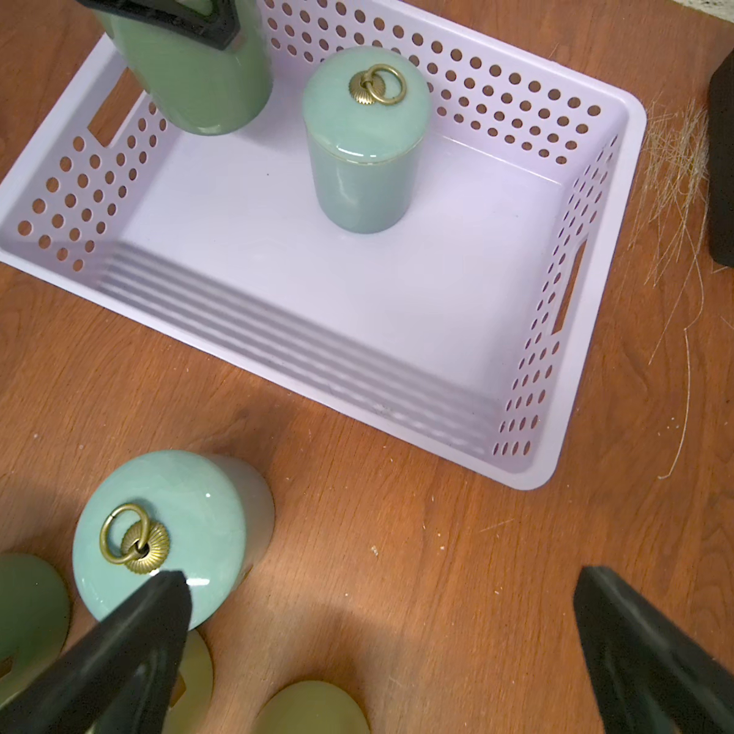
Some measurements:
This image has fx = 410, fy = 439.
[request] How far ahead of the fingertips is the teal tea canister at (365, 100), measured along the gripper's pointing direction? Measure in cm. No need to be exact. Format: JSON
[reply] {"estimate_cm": 22}
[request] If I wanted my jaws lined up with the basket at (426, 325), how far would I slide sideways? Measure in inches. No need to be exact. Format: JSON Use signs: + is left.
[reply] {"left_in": -1}
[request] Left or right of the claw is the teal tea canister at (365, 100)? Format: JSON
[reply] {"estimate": "left"}
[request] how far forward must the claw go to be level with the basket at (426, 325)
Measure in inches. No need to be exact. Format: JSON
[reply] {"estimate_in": 9}
